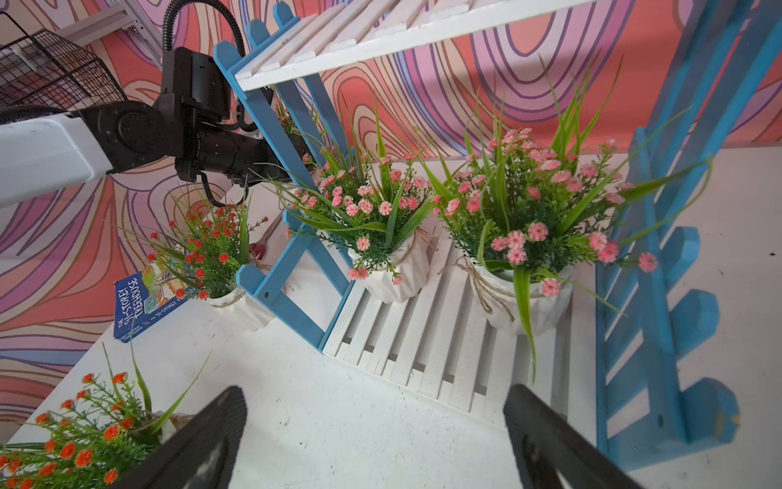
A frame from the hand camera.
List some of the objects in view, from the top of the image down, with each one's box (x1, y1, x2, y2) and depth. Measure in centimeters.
- blue and white wooden shelf: [213, 0, 782, 470]; 30.4 cm
- pink flower potted plant: [424, 74, 681, 361]; 20.1 cm
- pink flower potted plant: [275, 123, 434, 303]; 24.2 cm
- blue book: [114, 265, 187, 343]; 53.5 cm
- orange flower potted plant: [0, 360, 198, 489]; 22.4 cm

